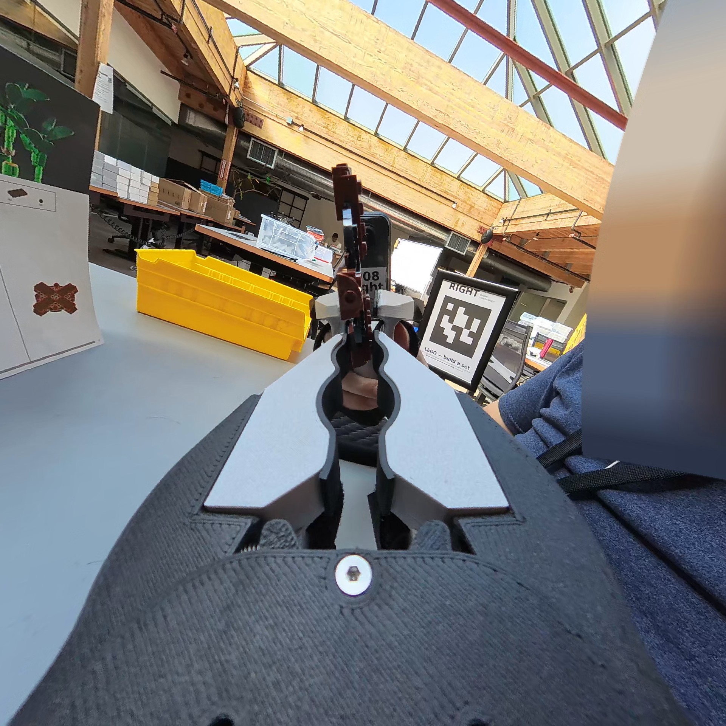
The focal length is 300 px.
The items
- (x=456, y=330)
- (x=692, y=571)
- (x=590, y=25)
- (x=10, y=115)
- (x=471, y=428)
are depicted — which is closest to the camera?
(x=471, y=428)

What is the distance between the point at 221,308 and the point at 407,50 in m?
4.643

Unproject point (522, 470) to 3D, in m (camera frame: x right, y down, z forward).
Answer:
(0.037, 0.025, 0.071)

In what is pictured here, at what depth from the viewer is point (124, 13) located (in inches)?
187.99

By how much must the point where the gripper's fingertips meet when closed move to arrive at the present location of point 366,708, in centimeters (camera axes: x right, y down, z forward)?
(0.1, 5.7, -11.5)

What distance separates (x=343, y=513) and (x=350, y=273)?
9.56 inches

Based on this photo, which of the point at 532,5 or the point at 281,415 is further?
the point at 532,5

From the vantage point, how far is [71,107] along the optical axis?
295mm

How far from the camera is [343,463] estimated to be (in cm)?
35.8

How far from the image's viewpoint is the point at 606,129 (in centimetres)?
497.4

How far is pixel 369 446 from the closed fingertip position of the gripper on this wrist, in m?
0.251

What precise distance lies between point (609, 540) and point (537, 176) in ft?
17.093

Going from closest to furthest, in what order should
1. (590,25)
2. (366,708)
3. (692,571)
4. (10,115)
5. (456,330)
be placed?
1. (366,708)
2. (692,571)
3. (10,115)
4. (456,330)
5. (590,25)

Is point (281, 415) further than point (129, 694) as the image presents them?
Yes

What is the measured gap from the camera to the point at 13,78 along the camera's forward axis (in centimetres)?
24.8

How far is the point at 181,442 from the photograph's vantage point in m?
0.290

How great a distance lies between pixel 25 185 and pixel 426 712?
0.452m

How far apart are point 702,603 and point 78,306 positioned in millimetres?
579

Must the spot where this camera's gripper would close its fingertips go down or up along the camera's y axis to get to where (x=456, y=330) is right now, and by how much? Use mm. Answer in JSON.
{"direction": "up", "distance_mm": 84}

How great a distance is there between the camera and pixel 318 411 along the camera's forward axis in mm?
89

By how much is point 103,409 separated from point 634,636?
0.378 metres

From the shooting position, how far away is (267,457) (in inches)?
2.95

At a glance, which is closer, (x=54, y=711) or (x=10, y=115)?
(x=54, y=711)

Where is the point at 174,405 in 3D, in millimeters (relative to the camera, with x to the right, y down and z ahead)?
(-208, 47, 336)

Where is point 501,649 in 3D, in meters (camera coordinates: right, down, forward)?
(0.019, 0.040, 0.042)

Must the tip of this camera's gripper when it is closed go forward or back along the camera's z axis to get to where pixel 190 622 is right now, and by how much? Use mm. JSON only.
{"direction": "back", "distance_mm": 107}

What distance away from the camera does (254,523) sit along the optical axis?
62 mm
